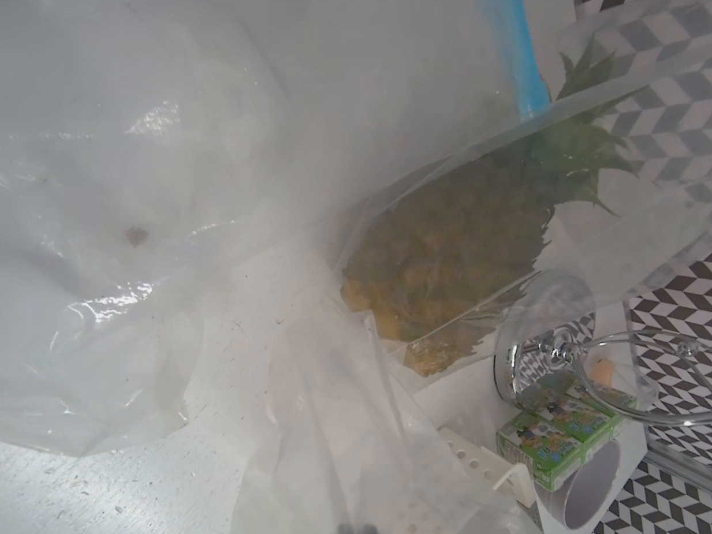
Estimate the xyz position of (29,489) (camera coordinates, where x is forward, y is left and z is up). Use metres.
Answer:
(0.191, 0.183, -0.117)

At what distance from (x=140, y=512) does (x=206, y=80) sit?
25.1 centimetres

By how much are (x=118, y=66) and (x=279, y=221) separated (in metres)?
0.111

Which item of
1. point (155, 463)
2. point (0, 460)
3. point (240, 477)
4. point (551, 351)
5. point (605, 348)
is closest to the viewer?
point (0, 460)

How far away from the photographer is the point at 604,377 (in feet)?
1.774

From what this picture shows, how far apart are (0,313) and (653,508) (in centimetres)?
95.9

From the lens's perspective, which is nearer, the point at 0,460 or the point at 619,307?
the point at 0,460

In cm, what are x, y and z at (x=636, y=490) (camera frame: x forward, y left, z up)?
(72.5, -52.1, -39.4)

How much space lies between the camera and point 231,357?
0.248 metres

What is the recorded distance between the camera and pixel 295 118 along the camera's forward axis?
24.6cm

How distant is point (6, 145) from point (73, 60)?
47 mm

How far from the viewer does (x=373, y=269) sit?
0.837 ft

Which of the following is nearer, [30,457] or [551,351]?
[30,457]

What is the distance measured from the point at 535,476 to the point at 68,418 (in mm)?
417

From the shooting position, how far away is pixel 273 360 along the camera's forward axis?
10.45 inches

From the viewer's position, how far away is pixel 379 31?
27.0 cm

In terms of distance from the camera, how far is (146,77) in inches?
7.71

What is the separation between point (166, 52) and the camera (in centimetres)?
19.9

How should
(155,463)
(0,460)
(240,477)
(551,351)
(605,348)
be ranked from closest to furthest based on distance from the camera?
1. (0,460)
2. (155,463)
3. (240,477)
4. (551,351)
5. (605,348)

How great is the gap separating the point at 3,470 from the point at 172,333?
10.9 cm

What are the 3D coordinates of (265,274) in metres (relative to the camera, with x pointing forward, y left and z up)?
(0.252, 0.060, -0.006)

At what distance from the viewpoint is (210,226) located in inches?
8.89

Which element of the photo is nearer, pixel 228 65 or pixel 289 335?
pixel 228 65
